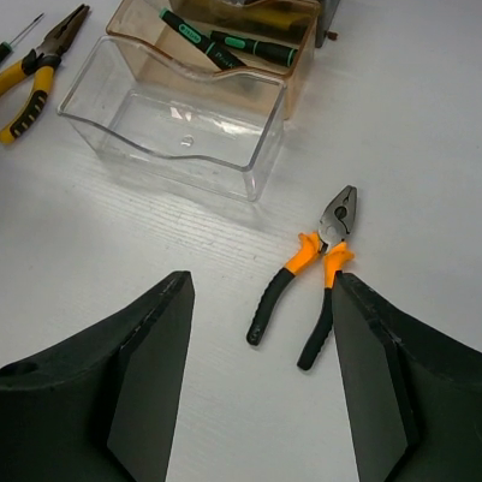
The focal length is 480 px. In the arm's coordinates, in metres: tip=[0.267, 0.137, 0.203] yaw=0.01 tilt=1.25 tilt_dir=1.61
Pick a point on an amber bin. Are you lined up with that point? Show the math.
Amber bin: at (284, 19)
Where the gripper would land if lowered straight down: (283, 355)
Offset right in the picture ≈ 0.006 m
Offset up in the picture ≈ 0.281 m
Picture right, in the arm's axes = (cos(yaw), sin(yaw)) = (cos(0.01), sin(0.01)) = (1.000, 0.010)
Picture up, in the arm's axes = (-sin(yaw), cos(yaw)) = (-0.010, 1.000)
Move = offset right · picture right + offset up · picture up = 0.006 · (1.000, 0.010) + 0.281 · (-0.010, 1.000) = (0.003, 0.281) m
New position = tip + move = (0.267, 0.137) + (0.003, 0.281) = (0.270, 0.418) m
Length of the move = √(0.003² + 0.281²) = 0.281 m
Lined up (within 0.02 m)? 0.281 ≥ 0.02, so no
